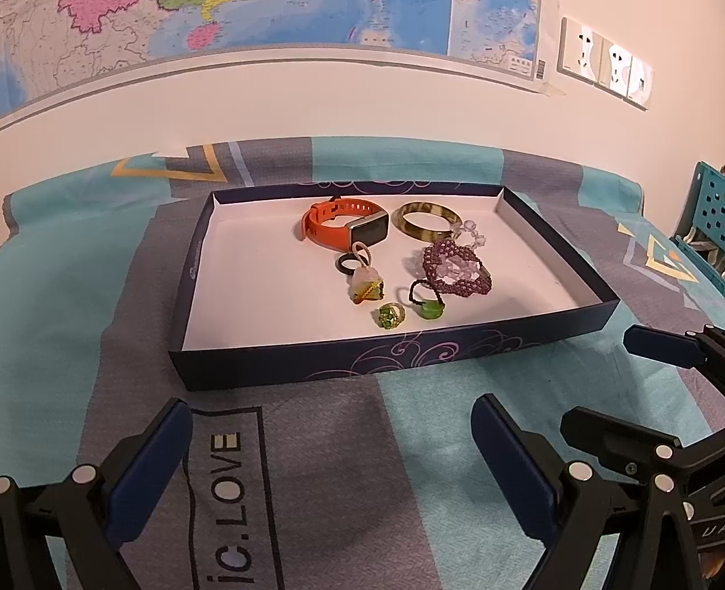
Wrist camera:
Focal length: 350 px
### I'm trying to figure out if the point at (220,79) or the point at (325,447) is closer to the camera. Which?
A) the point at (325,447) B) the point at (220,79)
A) the point at (325,447)

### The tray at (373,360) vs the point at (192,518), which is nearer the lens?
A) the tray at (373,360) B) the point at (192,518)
B) the point at (192,518)

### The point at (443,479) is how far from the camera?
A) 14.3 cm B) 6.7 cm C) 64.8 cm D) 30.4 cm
A) 14.3 cm

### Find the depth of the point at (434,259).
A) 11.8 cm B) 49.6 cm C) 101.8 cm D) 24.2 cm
D) 24.2 cm

